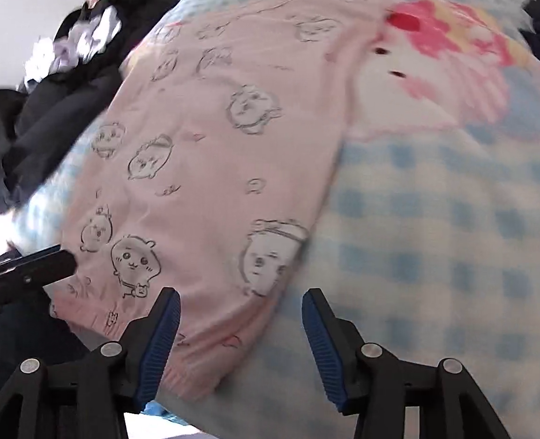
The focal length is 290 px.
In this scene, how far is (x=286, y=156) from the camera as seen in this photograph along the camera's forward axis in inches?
7.11

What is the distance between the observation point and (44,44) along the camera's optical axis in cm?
27.1

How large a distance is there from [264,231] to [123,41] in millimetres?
415

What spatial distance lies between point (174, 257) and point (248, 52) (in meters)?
0.203

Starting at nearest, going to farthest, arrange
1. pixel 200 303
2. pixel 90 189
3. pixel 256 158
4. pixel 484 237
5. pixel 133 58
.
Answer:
pixel 484 237
pixel 200 303
pixel 256 158
pixel 90 189
pixel 133 58

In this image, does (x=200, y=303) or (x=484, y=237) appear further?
(x=200, y=303)

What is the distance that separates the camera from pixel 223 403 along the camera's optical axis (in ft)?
0.483

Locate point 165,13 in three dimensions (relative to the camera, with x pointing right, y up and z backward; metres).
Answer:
(-0.173, 0.366, -0.388)

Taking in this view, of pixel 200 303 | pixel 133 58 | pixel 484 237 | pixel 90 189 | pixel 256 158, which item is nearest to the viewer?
pixel 484 237

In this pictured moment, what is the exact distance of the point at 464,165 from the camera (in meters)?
0.135

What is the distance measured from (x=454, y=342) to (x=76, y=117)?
16.81 inches

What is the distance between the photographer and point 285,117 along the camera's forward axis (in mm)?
195

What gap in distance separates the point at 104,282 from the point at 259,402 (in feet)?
0.449

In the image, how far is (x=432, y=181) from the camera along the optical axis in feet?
0.459

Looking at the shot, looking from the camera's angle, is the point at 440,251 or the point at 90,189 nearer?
the point at 440,251

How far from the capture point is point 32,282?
0.441ft

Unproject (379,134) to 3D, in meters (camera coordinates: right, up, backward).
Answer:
(0.069, 0.052, -0.165)

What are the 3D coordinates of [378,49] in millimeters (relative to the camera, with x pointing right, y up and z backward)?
(95, 143, -201)

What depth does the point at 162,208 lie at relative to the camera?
19.2cm

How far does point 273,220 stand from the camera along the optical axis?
165 mm

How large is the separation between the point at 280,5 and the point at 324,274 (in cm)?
30.9

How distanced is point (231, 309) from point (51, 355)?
242mm
